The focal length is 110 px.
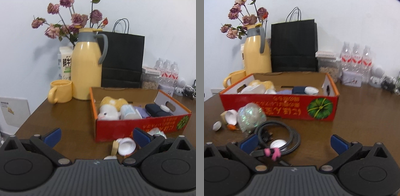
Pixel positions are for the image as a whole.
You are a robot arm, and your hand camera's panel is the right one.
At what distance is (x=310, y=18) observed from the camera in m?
0.546

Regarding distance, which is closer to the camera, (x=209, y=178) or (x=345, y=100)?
(x=209, y=178)

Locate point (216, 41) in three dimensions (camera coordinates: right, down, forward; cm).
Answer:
(-80.7, -58.4, 74.5)

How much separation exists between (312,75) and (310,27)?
0.856 feet

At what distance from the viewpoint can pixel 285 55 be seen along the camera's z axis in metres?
0.578

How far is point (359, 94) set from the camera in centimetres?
43.8

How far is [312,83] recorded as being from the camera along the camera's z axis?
1.514 ft

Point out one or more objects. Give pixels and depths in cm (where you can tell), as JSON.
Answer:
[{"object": "shiny crumpled bag", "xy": [250, 116], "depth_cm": 21.1}, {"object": "coiled black cable", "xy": [279, 135]}, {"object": "red cardboard box", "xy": [279, 105], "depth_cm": 25.9}, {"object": "small white disc", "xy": [278, 144], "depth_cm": 18.8}]

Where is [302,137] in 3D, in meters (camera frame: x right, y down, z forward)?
(0.001, 0.082, 0.222)

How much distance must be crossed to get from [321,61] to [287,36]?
221 millimetres

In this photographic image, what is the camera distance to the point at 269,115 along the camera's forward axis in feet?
0.939

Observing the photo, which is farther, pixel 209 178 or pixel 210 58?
pixel 210 58

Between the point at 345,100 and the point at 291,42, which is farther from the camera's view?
the point at 291,42

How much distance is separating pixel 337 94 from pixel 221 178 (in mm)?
245

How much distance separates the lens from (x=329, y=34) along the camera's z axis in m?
0.567

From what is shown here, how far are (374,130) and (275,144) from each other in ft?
0.781

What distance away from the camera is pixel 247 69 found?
50.1 centimetres

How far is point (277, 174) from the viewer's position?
0.046m
